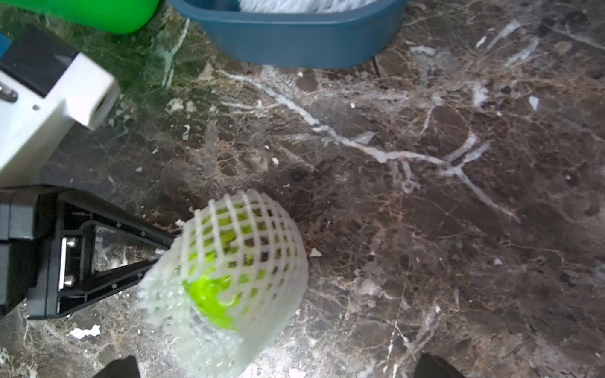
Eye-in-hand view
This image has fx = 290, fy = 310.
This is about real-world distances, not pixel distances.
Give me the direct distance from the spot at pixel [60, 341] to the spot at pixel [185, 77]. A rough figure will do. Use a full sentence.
The Euclidean distance from the spot at pixel [60, 341] to the spot at pixel [185, 77] measures 9 inches.
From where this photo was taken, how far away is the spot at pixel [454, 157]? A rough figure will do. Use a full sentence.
As far as I can tell, the spot at pixel [454, 157] is 8 inches from the camera.
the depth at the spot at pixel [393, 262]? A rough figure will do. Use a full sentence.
The range from the camera to the spot at pixel [393, 262] is 8 inches.
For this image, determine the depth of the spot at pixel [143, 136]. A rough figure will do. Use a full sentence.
The camera sees the spot at pixel [143, 136] at a depth of 9 inches.
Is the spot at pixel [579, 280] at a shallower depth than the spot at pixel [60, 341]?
Yes
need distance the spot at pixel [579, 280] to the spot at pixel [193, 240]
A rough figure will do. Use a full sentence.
Between the spot at pixel [579, 280] and the spot at pixel [193, 240], the distance is 9 inches.
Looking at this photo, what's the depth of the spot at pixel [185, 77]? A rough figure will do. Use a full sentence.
In this image, the depth of the spot at pixel [185, 77] is roughly 9 inches.
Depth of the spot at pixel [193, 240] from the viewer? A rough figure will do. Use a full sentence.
The spot at pixel [193, 240] lies at roughly 5 inches from the camera.
